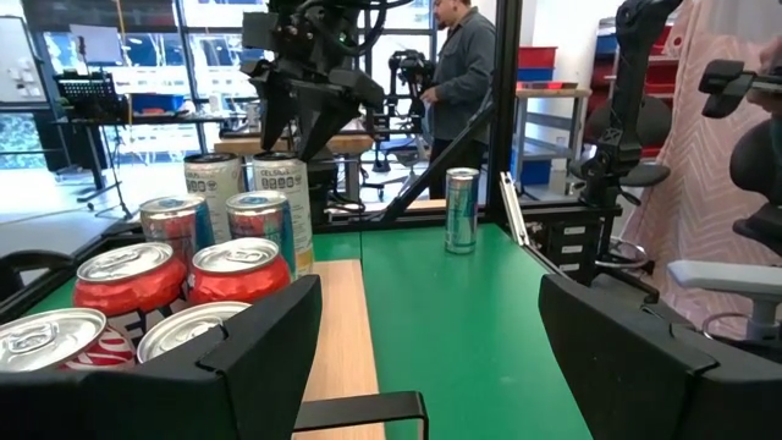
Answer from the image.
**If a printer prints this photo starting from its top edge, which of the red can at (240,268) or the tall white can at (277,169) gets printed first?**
the tall white can

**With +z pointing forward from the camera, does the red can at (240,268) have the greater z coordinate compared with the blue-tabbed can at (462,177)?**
no

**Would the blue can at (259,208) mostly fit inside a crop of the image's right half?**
no

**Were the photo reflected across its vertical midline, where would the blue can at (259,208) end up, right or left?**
right

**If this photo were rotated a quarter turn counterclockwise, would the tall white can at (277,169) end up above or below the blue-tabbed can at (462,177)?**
below

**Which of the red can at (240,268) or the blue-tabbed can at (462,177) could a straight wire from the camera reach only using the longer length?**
the blue-tabbed can

